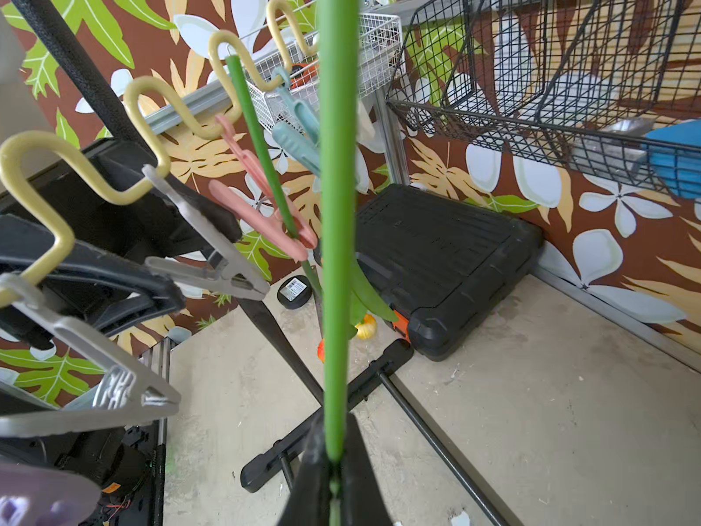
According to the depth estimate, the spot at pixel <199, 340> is 68 cm from the camera.
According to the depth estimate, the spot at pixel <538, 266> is 55 cm from the camera.
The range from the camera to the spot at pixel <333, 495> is 7 cm.
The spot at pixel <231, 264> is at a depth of 15 cm.
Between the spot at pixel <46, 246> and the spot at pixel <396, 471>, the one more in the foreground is the spot at pixel <46, 246>.
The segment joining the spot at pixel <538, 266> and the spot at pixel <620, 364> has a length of 19 cm.
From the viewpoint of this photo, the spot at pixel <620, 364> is 40 cm away.
